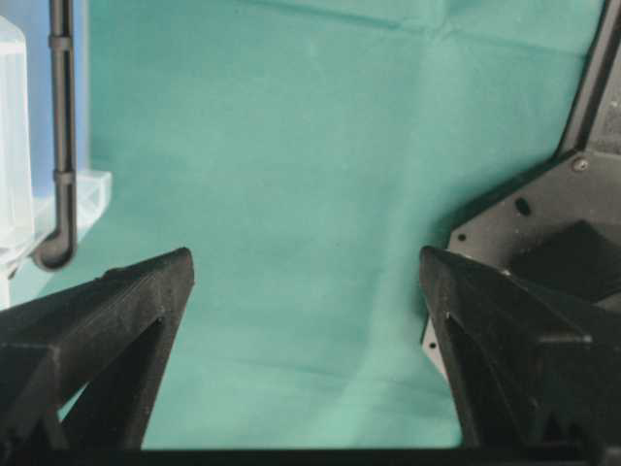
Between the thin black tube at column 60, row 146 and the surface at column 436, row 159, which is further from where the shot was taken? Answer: the surface at column 436, row 159
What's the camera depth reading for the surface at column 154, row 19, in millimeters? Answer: approx. 357 mm
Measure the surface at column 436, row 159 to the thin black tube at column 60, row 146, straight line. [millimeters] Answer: approx. 216 mm
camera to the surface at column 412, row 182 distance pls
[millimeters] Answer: approx. 390 mm
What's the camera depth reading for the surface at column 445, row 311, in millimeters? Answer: approx. 138 mm
